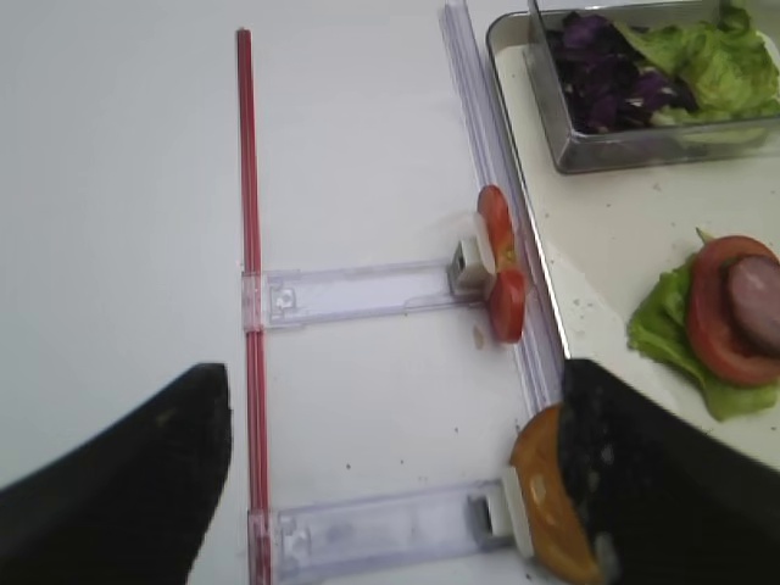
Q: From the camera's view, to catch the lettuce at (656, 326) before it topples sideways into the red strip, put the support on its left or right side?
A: left
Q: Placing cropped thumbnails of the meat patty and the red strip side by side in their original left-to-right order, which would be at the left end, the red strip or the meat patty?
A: the red strip
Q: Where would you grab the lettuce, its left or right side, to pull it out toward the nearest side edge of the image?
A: right
